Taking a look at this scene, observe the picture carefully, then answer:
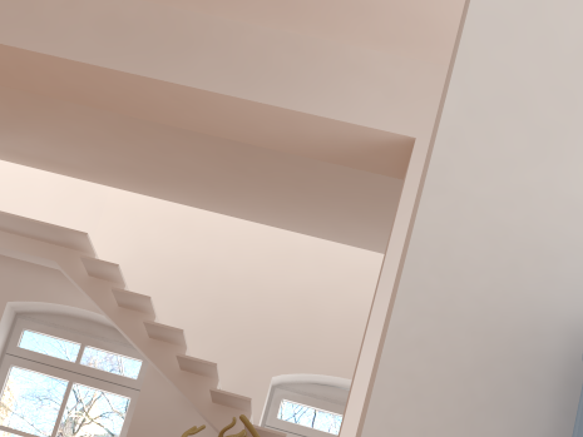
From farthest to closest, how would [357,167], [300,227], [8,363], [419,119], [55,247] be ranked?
[8,363] > [55,247] > [300,227] > [357,167] > [419,119]

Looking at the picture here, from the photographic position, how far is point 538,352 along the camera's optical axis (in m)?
2.43

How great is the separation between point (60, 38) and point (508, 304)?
3.58 metres

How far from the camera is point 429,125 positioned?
5336 mm

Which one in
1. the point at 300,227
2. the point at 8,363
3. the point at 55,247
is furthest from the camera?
the point at 8,363

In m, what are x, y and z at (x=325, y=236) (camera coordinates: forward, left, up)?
(7.96, -0.23, -0.13)

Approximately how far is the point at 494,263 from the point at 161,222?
7.02 metres

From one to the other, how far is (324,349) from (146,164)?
2374mm

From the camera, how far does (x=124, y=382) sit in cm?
918

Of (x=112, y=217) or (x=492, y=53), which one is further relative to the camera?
(x=112, y=217)

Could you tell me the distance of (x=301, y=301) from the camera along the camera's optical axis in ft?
30.0

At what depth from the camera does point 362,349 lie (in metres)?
4.94

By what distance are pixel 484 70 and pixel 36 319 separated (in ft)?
24.0

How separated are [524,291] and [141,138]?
4.96 metres

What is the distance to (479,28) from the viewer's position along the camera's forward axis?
2.71 m

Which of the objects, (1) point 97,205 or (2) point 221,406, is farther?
(1) point 97,205

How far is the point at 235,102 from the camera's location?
17.8 ft

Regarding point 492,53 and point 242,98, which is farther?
point 242,98

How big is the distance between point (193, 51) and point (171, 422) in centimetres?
412

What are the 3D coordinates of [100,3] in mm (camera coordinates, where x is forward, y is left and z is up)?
(5551, 951, 1076)

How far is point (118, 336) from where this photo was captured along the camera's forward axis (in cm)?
935

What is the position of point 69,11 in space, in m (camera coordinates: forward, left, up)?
(5.53, 1.11, 1.03)

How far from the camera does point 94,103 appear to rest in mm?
5846
